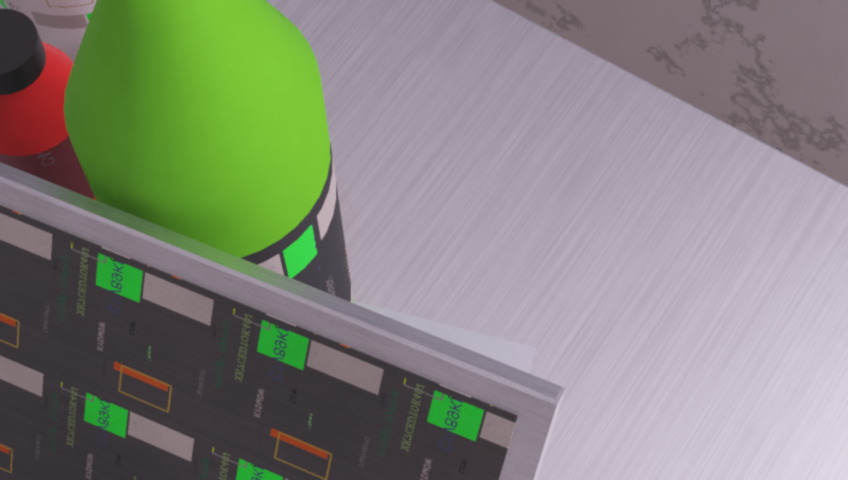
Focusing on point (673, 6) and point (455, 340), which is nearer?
point (455, 340)

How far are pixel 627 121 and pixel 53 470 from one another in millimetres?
300

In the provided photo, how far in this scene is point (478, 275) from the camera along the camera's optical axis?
2.041 feet

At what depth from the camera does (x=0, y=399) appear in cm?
46.9

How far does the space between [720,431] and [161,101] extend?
28.5cm

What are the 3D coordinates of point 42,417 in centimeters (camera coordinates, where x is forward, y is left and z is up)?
(46.6, 11.8, -5.5)

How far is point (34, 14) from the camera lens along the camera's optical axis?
2.067 ft

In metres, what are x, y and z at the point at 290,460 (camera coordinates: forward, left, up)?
(0.435, 0.039, -0.064)

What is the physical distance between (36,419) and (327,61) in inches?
10.19

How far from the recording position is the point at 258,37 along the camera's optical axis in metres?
0.413

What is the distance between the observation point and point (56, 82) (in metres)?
0.570

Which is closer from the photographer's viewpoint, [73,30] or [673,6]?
[73,30]

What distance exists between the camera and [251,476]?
0.444 metres

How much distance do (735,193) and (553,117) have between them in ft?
0.279

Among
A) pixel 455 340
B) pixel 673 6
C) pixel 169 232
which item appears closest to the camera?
pixel 169 232

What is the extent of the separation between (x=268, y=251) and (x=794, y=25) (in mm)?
515

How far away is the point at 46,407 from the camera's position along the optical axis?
0.463 metres

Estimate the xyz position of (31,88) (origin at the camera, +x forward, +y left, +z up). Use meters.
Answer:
(0.561, 0.146, 0.056)

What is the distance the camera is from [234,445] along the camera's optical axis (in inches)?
17.34

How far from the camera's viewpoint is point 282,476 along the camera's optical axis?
0.439m

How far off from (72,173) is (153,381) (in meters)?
0.186

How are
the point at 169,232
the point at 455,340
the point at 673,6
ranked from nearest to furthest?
the point at 169,232 → the point at 455,340 → the point at 673,6

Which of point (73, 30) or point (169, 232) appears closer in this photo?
point (169, 232)
